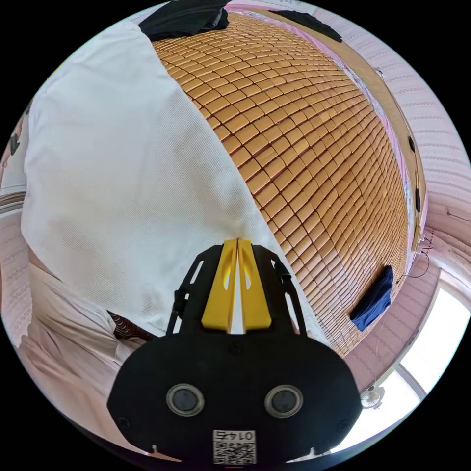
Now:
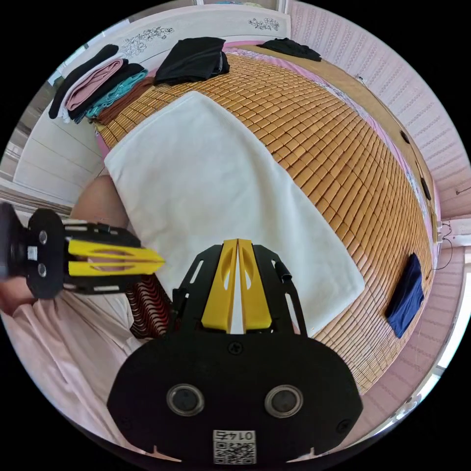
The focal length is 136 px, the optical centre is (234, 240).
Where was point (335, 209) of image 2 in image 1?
[326, 225]
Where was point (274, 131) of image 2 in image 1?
[273, 112]
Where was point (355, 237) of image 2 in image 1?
[338, 251]
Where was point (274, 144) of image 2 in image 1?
[271, 133]
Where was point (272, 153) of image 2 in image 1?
[266, 145]
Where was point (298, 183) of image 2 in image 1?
[292, 192]
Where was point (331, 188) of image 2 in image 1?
[327, 199]
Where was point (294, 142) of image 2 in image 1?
[297, 131]
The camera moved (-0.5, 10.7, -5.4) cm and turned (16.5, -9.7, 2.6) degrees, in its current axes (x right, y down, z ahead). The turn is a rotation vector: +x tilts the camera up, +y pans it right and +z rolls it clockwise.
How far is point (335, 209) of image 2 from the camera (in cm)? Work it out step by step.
Match in image 1: (326, 225)
Lens distortion: too large to triangulate
Depth ~ 28.9 cm
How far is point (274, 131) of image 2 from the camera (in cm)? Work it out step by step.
Match in image 1: (273, 112)
Lens distortion: too large to triangulate
Depth ~ 30.0 cm
